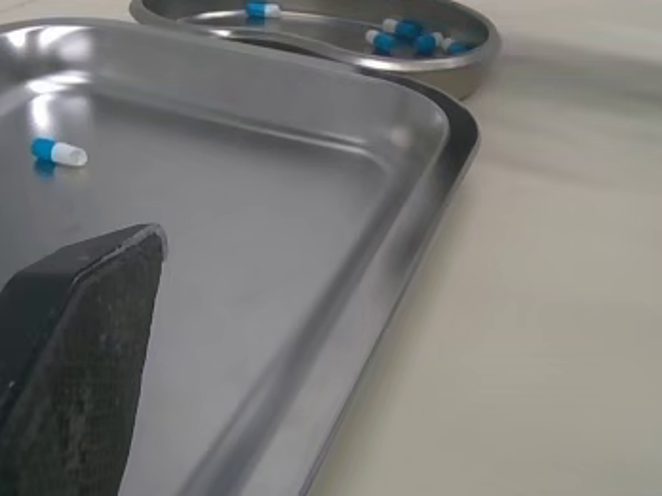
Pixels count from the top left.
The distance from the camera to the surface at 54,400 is 7 centimetres.
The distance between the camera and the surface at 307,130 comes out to 29 centimetres.
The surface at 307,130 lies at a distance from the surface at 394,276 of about 12 centimetres.
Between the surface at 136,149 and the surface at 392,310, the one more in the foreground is the surface at 392,310.
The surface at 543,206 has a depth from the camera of 26 centimetres.
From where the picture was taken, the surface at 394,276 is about 19 centimetres away.
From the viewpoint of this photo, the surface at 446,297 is 21 centimetres away.
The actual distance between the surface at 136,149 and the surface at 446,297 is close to 13 centimetres.
